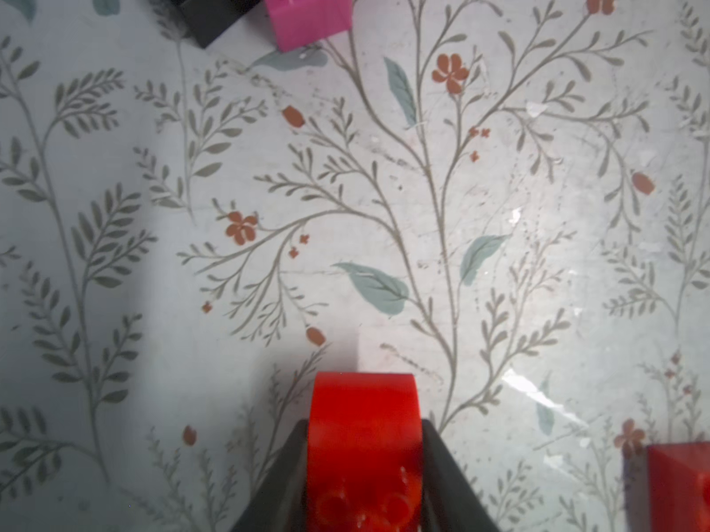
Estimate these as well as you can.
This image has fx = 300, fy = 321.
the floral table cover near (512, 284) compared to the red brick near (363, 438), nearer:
the red brick
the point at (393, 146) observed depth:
4.9 inches
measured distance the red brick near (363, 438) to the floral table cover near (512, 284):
3.4 inches
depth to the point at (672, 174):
5.0 inches
